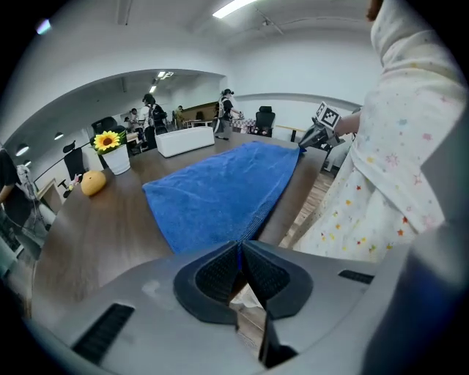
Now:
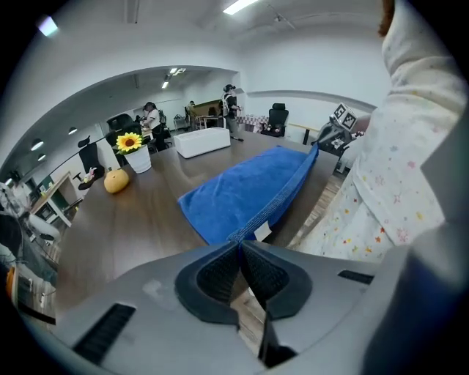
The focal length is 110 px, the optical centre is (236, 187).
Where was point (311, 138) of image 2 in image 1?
[298, 139]
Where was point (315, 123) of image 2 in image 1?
[301, 124]
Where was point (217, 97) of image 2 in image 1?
[205, 101]
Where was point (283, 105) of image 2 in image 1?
[269, 107]
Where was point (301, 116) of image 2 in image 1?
[287, 118]
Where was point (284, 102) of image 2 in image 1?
[271, 105]
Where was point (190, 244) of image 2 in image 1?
[156, 249]
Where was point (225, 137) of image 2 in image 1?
[208, 135]
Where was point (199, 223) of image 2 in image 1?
[170, 223]
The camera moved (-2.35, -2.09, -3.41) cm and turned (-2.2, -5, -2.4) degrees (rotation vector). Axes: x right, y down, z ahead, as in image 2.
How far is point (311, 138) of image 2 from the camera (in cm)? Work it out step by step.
Match in image 1: (298, 139)
Lens distortion: too large to triangulate
Depth by eye ≈ 199.9 cm
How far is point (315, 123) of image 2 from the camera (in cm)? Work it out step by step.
Match in image 1: (301, 124)
Lens distortion: too large to triangulate
Depth by eye ≈ 192.3 cm
